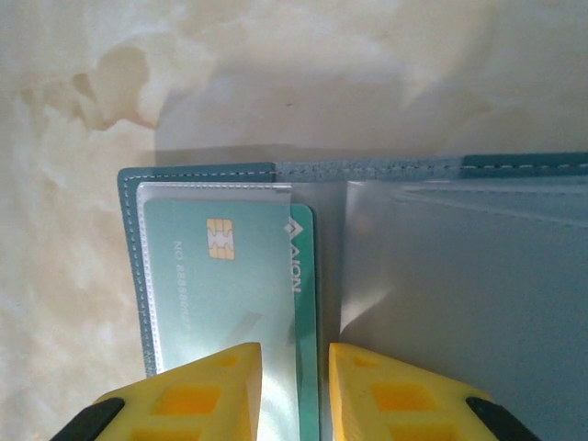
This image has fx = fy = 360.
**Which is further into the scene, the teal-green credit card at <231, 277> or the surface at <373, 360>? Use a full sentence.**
Of the two, the teal-green credit card at <231, 277> and the surface at <373, 360>, the farther is the teal-green credit card at <231, 277>.

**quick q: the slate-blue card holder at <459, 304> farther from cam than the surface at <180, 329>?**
No.

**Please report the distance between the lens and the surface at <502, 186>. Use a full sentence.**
Relative to the camera, the surface at <502, 186> sits at a depth of 7.2 centimetres.

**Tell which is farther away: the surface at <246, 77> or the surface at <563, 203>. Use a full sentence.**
Given the surface at <246, 77> and the surface at <563, 203>, the farther one from the lens is the surface at <246, 77>.

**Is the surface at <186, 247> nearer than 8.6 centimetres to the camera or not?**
No.

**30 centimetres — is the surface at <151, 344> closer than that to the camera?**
Yes.

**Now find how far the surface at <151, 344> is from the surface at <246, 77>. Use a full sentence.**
Taking depth into account, the surface at <246, 77> and the surface at <151, 344> are 9.5 centimetres apart.

